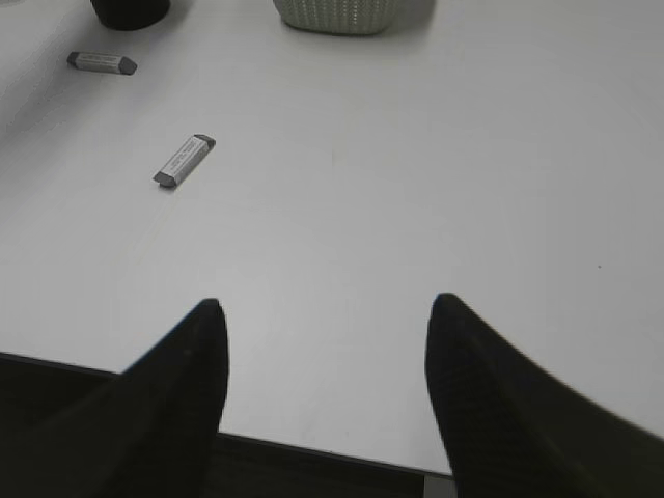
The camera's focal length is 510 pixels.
(1) After a 0.22 meters push forward along its pointing axis, is the end effector still shy of the eraser at pixel (181, 165)? True or false?
Solution: True.
(2) For alignment with the eraser at pixel (181, 165), would you move the gripper left or right?
Solution: Left.
